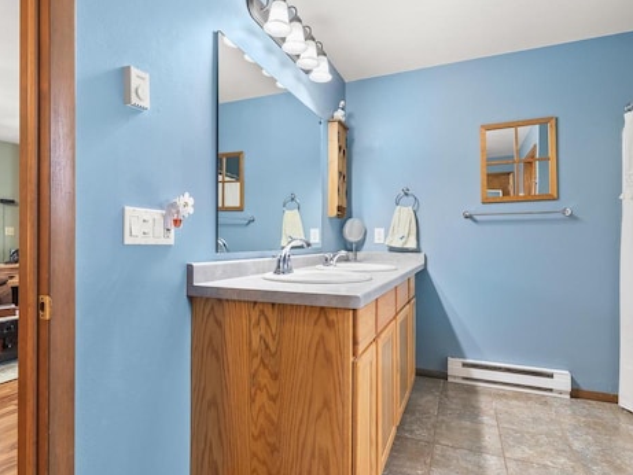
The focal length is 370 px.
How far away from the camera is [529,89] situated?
8.50ft

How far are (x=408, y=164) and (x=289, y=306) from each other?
79.5 inches

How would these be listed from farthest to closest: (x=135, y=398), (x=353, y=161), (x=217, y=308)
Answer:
(x=353, y=161)
(x=217, y=308)
(x=135, y=398)

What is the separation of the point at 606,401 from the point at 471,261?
3.80 ft

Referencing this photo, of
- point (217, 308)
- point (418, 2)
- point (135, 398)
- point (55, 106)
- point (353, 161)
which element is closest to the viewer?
point (55, 106)

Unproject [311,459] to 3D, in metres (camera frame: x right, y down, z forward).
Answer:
(-0.02, 0.68, 1.13)

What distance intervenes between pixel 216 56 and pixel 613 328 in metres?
2.75

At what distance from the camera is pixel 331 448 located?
111 centimetres

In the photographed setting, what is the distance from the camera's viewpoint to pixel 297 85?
220 cm

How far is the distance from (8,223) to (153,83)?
5661 mm

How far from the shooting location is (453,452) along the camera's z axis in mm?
1773

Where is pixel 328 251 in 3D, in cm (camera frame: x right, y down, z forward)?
(8, 10, 268)

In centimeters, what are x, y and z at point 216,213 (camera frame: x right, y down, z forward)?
(-40, -9, 145)

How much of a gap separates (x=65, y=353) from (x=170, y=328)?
353 millimetres

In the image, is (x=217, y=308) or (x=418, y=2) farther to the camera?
(x=418, y=2)

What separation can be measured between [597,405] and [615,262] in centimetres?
89

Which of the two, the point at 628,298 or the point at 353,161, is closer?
the point at 628,298

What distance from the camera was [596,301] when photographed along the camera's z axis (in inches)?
95.4

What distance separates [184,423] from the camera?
127 cm

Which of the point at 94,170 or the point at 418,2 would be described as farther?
the point at 418,2

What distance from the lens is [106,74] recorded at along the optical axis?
3.30ft

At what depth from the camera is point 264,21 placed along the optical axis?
1.77 m

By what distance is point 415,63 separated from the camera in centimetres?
277
